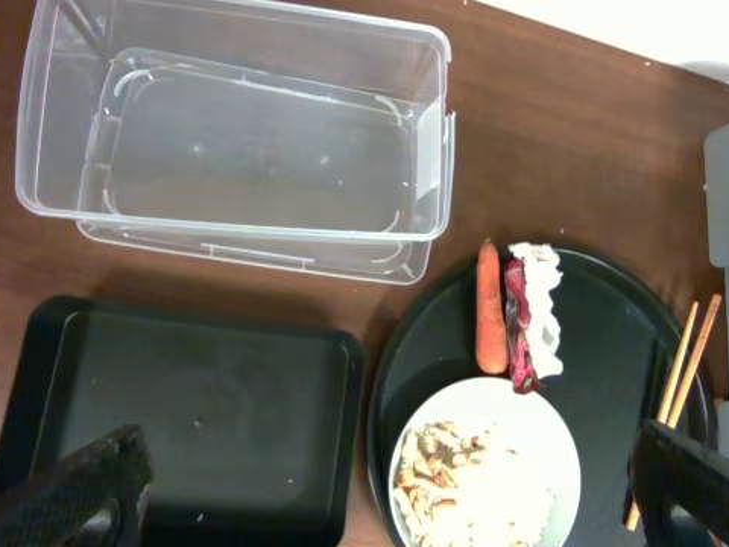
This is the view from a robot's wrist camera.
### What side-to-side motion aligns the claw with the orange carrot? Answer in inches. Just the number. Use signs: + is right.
4

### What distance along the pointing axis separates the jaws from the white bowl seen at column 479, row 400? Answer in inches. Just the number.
12

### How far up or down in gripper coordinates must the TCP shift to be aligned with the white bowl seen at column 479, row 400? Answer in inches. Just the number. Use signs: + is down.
9

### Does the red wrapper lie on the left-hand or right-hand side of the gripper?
right

